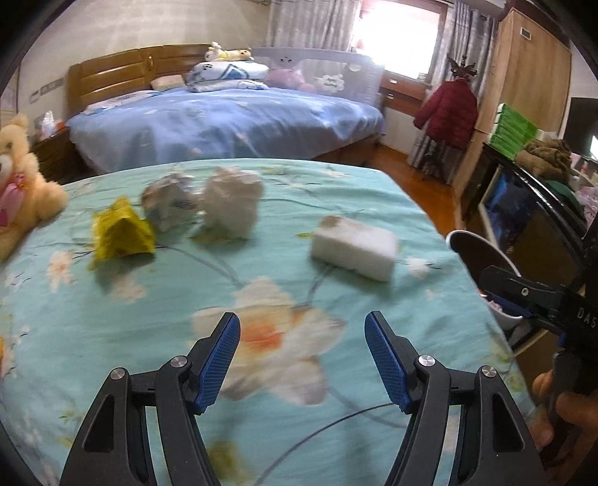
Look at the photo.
Q1. How far apart are pixel (270, 381) and pixel (256, 160) in real space, point to point?
A1. I'd say 34.6 centimeters.

Q2. need distance pixel (342, 78) to pixel (222, 406)
A2. Around 213.5 centimeters.

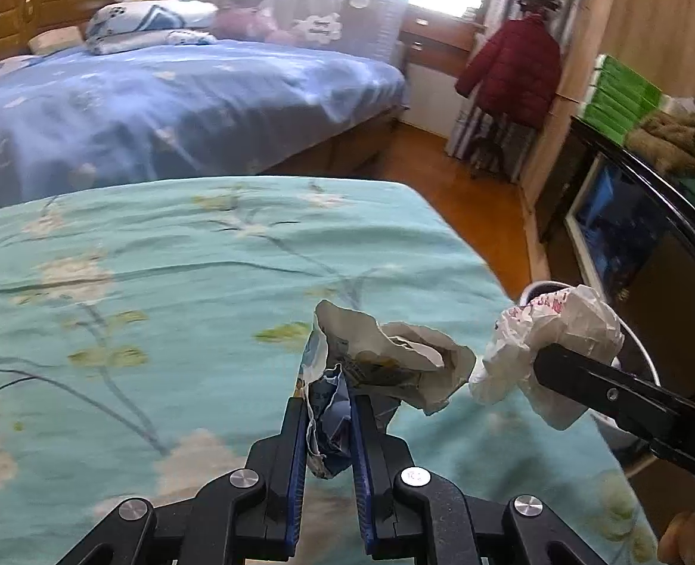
Q3. How far apart are pixel (389, 342) and pixel (444, 216) in real space, point to point?
A3. I'd say 153.1 centimeters.

Q4. need distance pixel (405, 59) to pixel (419, 31)
A4. Around 24.0 centimeters.

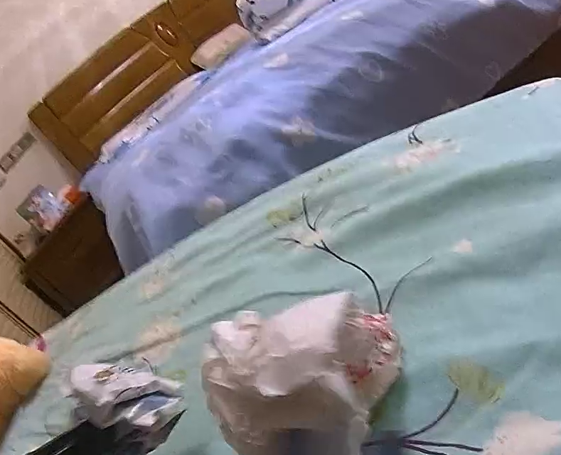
Q5. How far apart are pixel (558, 240) and pixel (96, 448) in real space, point to point?
A5. I'd say 22.8 centimeters.

Q6. need distance pixel (299, 75) to pixel (533, 446)
A6. Around 55.4 centimeters.

